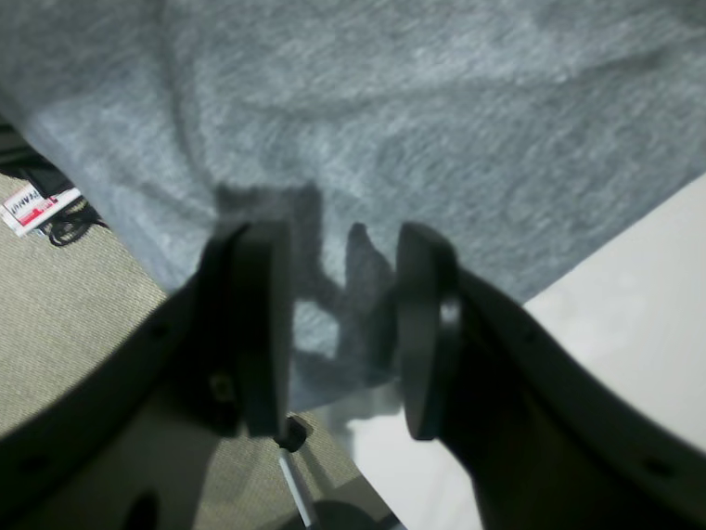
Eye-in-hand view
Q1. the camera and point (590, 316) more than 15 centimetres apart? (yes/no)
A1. yes

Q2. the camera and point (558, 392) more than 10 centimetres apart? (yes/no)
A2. no

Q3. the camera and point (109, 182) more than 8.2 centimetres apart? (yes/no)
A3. yes

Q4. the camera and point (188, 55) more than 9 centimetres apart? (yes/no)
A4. yes

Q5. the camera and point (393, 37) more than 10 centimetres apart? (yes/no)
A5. yes

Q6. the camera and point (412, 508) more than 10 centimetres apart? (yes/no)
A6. yes

